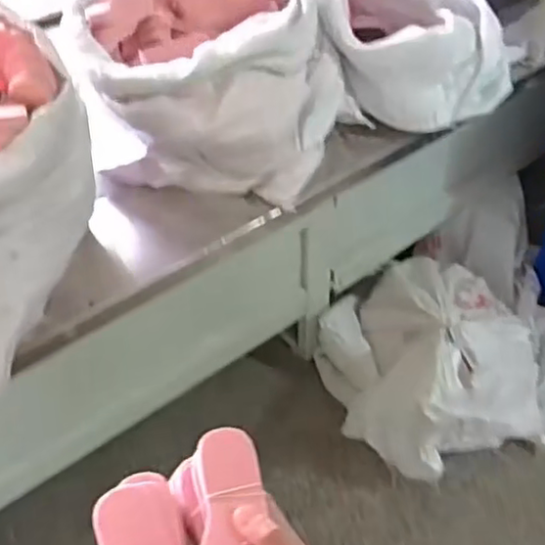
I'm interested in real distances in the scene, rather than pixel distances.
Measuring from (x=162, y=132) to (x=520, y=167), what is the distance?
1.585 m

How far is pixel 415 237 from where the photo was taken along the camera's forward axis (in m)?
1.983

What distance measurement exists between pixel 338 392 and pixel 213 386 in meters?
0.346

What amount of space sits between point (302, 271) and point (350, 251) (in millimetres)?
173

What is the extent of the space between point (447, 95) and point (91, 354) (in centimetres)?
98.6

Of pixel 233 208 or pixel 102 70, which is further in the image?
pixel 233 208

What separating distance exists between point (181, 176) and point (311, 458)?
2.904 ft

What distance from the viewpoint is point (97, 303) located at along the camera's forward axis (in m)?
1.050

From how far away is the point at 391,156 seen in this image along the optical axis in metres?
1.369

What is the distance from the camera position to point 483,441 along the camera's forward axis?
1.602 meters

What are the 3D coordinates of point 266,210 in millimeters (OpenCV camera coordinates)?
(-11, -117, 1242)

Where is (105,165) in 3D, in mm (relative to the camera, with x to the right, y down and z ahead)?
(-313, -199, 1219)

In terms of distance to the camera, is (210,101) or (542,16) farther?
(542,16)

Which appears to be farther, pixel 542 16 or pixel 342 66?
pixel 542 16

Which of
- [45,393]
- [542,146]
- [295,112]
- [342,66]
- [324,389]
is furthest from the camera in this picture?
[542,146]

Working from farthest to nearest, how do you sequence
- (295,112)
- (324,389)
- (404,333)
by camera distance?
(324,389)
(404,333)
(295,112)

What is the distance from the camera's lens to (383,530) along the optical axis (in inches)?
62.52

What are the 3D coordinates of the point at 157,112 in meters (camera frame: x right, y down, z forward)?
(-0.188, -0.261, 1.066)

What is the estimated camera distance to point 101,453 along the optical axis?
1.606 metres

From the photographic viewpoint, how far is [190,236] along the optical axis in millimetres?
1293

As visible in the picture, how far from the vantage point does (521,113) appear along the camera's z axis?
7.171ft

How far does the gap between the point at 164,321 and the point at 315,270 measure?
40.6 centimetres

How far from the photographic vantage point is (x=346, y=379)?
1.760 metres
